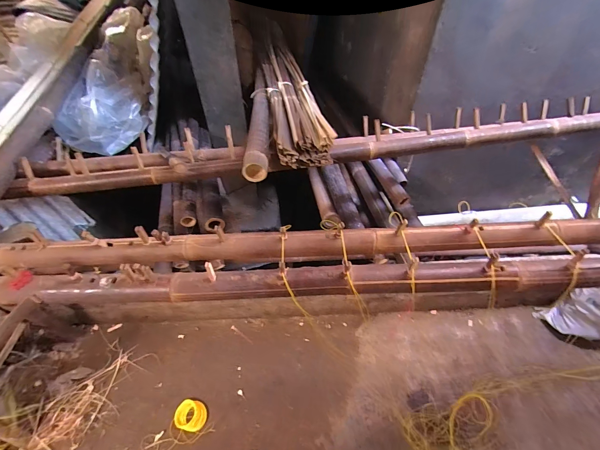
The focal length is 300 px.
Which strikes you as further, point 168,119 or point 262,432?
point 168,119

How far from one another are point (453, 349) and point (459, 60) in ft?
4.194

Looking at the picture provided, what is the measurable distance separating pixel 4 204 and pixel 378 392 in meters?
2.046

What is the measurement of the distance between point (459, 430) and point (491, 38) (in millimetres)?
1520

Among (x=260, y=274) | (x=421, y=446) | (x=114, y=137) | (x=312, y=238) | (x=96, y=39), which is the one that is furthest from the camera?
(x=96, y=39)

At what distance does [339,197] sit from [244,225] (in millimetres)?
856

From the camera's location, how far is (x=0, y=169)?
99.1cm

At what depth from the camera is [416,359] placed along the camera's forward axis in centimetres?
142.7

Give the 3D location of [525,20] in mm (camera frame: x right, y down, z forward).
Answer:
(800, -726, 1062)

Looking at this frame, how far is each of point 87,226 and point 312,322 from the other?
1.346m

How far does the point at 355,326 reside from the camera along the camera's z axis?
158.5 cm

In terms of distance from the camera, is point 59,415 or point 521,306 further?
point 521,306

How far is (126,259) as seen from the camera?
756 millimetres

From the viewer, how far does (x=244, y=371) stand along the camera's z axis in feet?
4.722

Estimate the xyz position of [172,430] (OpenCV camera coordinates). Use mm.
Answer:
(-536, 868, 1259)

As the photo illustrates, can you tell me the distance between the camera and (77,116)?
55.44 inches

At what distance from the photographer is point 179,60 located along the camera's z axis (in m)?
1.887

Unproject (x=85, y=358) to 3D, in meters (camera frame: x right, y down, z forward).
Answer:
(-1.046, 0.651, 1.459)

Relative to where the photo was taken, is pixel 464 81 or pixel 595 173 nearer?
pixel 464 81

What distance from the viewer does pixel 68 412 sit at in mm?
1279

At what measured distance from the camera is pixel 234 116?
1.551 metres

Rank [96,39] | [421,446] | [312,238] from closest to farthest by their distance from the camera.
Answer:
[312,238], [421,446], [96,39]

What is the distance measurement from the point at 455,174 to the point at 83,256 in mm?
1600
